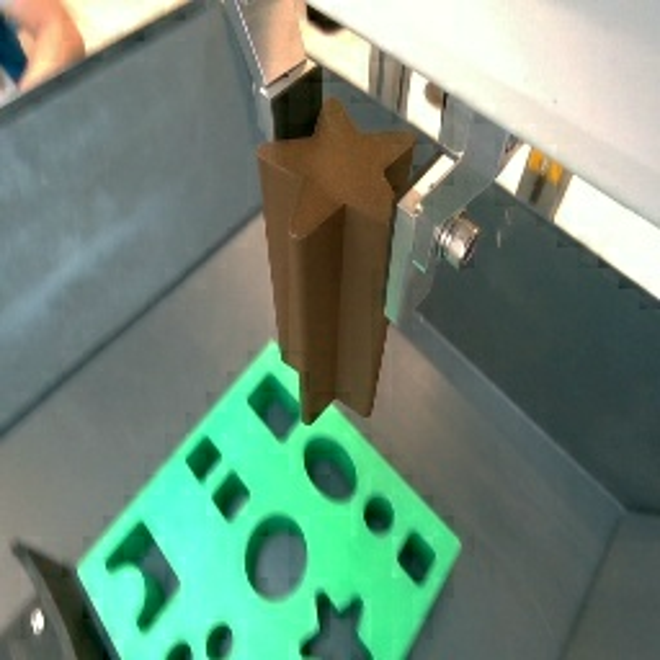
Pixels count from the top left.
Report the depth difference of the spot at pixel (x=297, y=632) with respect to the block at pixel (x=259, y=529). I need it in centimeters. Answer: -4.6 cm
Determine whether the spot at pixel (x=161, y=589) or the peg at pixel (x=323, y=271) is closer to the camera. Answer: the peg at pixel (x=323, y=271)
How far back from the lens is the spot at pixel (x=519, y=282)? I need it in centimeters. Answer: 36.8 cm
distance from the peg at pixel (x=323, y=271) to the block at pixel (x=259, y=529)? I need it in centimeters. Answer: 27.2 cm
